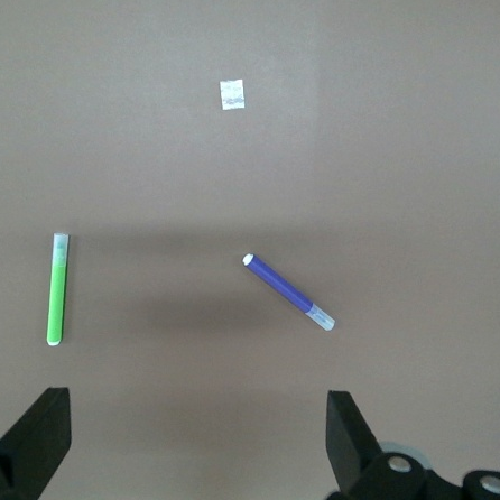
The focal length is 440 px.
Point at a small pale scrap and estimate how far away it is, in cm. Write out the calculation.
Pixel: (231, 93)
Edges: (231, 79), (233, 108)
Apparent size = √((233 − 231)² + (108 − 79)²) = 29 px
Physical size ≈ 3.0 cm
Depth = focal length × physical size / apparent size = 440 × 3.0 / 29 = 45.5 cm
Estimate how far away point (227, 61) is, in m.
0.456
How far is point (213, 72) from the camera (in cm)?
45.8
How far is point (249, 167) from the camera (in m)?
0.478
